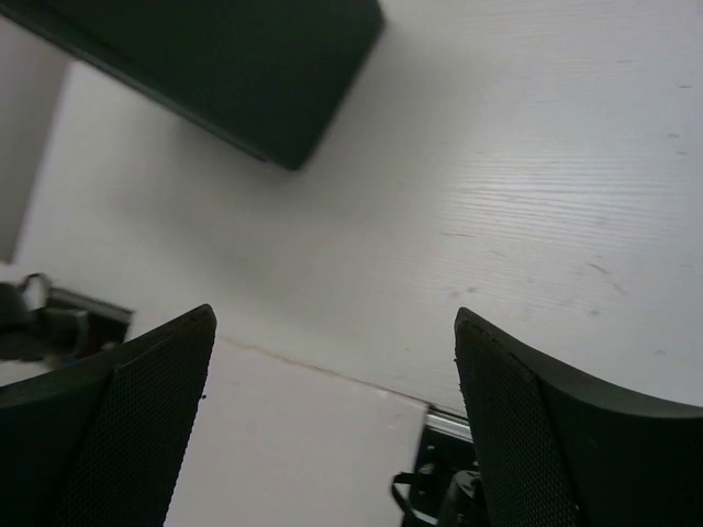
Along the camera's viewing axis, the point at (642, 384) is 31.9 cm out.
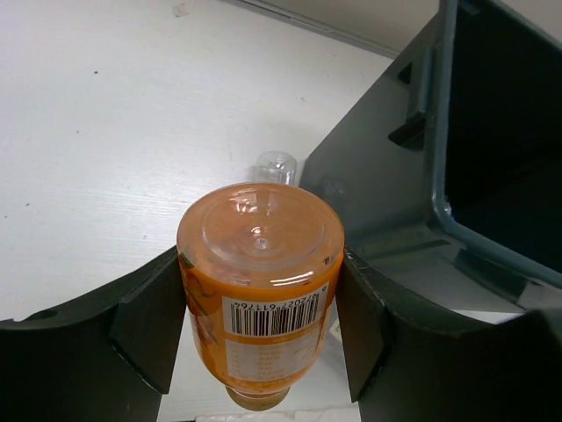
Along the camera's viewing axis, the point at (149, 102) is 53.6 cm out.
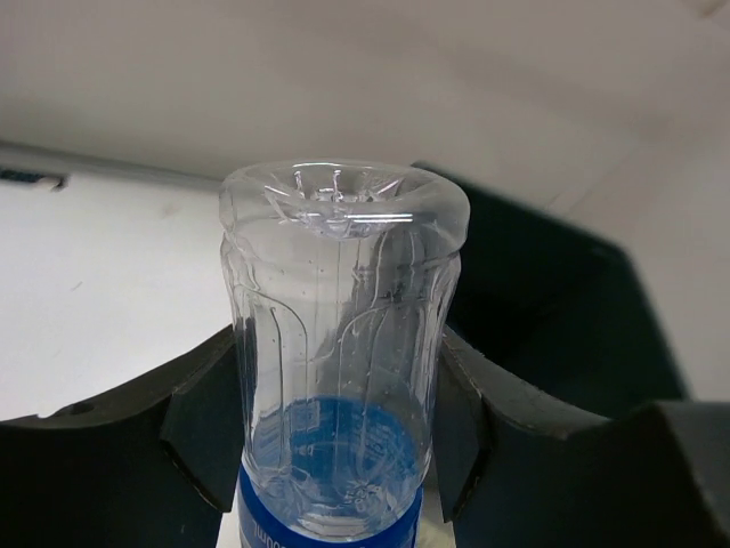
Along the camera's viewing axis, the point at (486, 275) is 61.2 cm out.
